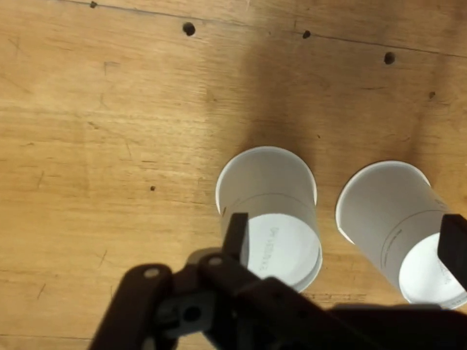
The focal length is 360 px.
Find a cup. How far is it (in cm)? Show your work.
Pixel: (390, 209)
Endpoints: (378, 269), (445, 204)
Span in the image = sqrt((445 - 378)^2 + (269 - 204)^2) = 93 px
Physical span ≈ 6.6 cm
Depth = focal length * physical span / span in the image = 360 * 6.6 / 93 = 25.5 cm
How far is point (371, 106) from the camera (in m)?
0.298
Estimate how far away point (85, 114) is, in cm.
28.5
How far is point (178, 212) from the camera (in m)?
0.316
